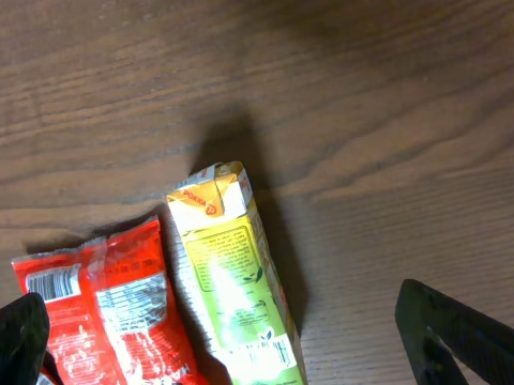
Prompt: Which way is the bigger packet at (x=117, y=342), left or right of the gripper jaws?
Response: Aligning the TCP with the bigger packet at (x=117, y=342) requires a shift to the left.

Prompt: If the end effector travels 4 centimetres straight along where it's pointed, does it stop short of the yellow-green juice carton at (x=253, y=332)?
Response: yes

Prompt: How much distance separates the camera from the bigger packet at (x=117, y=342)?
Response: In this image, the depth of the bigger packet at (x=117, y=342) is roughly 21.7 centimetres.

Prompt: Is the gripper pointing at the yellow-green juice carton tightly enough, meaning within 4 centimetres?
Response: no

